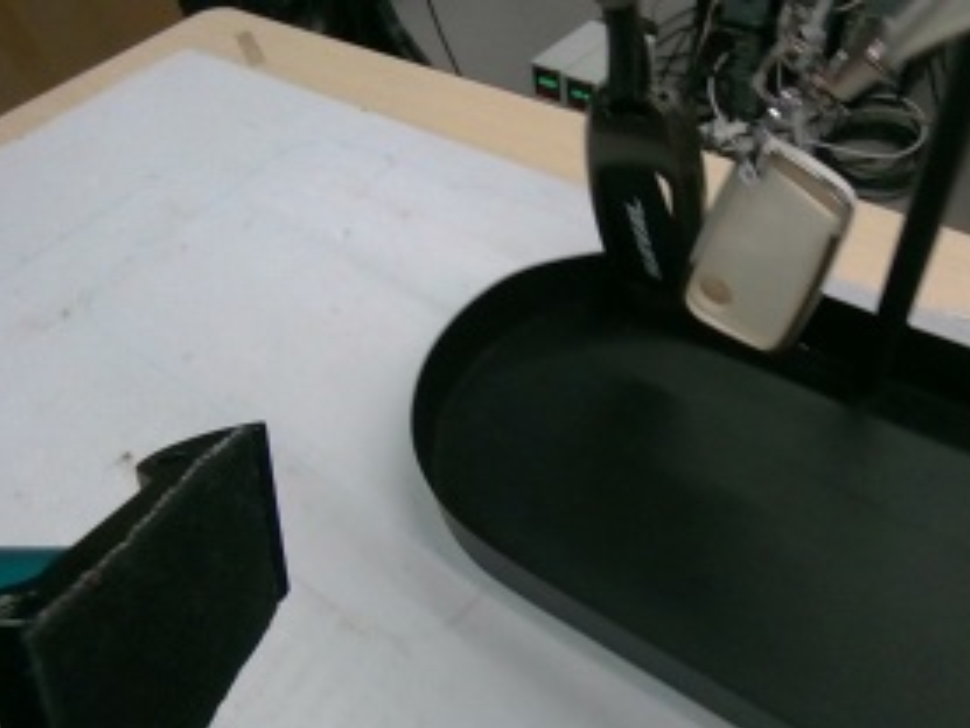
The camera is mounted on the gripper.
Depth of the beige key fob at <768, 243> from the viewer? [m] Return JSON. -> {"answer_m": 0.22}
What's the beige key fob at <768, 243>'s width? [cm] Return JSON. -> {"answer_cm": 4}
